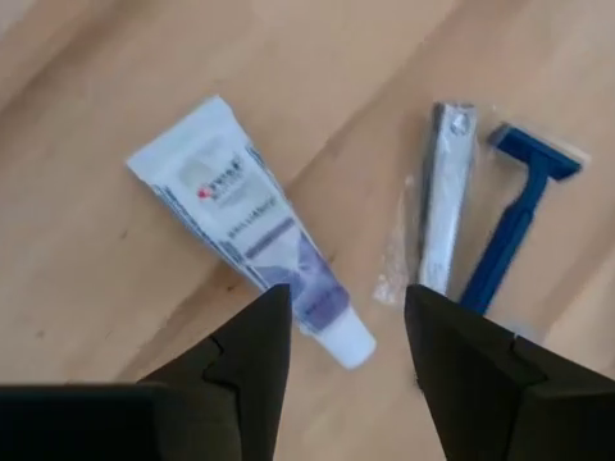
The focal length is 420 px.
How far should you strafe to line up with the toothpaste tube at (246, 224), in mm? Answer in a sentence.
The arm's lateral step to align the jaws with the toothpaste tube at (246, 224) is 32 mm left.
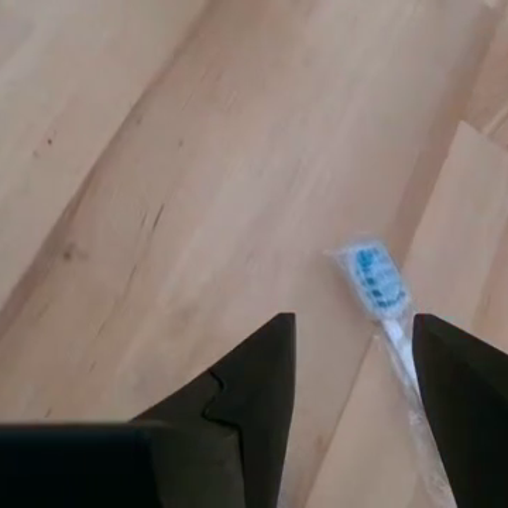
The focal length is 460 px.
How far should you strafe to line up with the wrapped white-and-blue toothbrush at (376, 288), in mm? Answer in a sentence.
The arm's lateral step to align the jaws with the wrapped white-and-blue toothbrush at (376, 288) is 15 mm right.
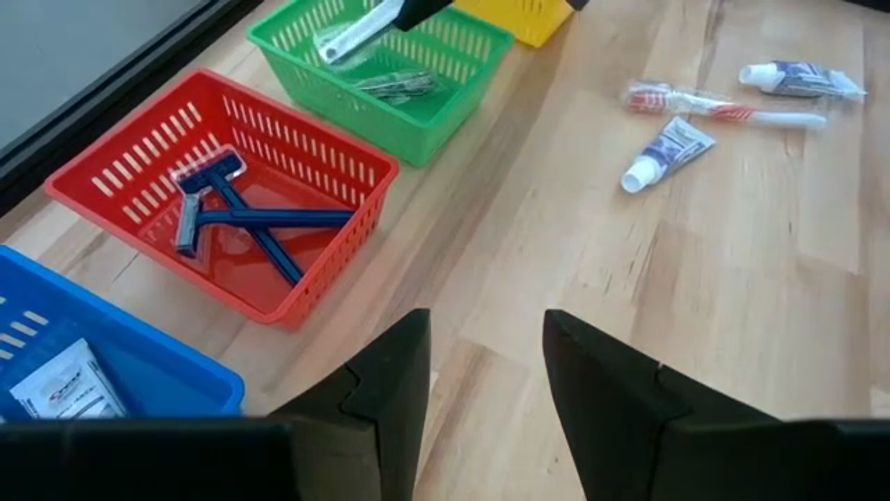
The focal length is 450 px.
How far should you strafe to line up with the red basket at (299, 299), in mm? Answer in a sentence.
The arm's lateral step to align the jaws with the red basket at (299, 299) is 85 mm left.
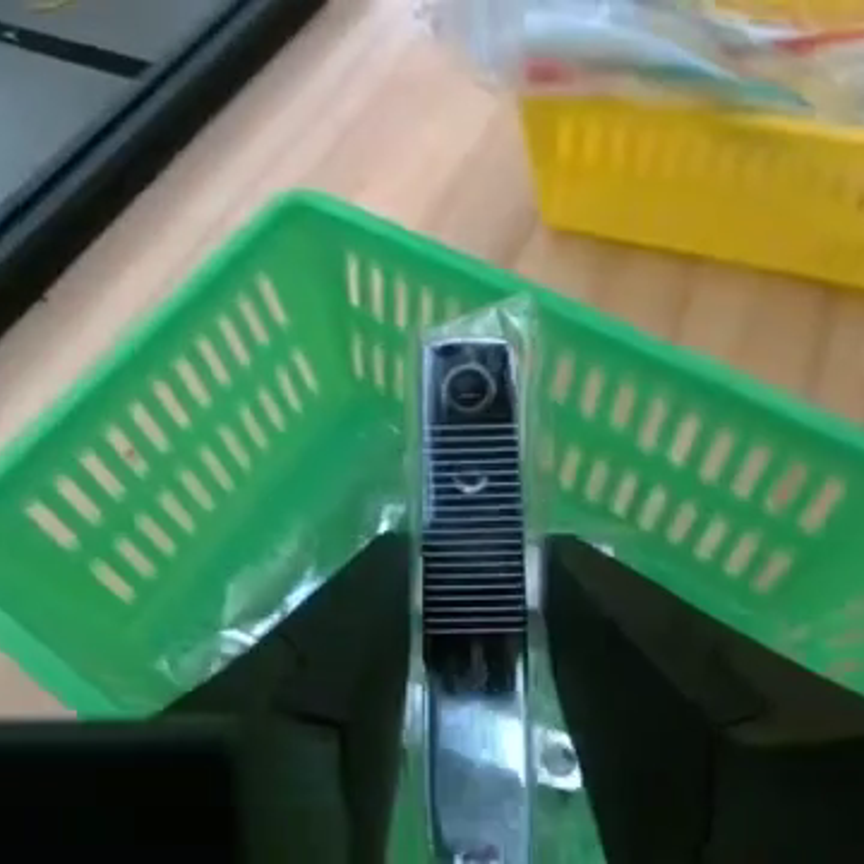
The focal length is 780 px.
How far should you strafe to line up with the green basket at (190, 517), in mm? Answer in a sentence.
The arm's lateral step to align the jaws with the green basket at (190, 517) is 62 mm left.
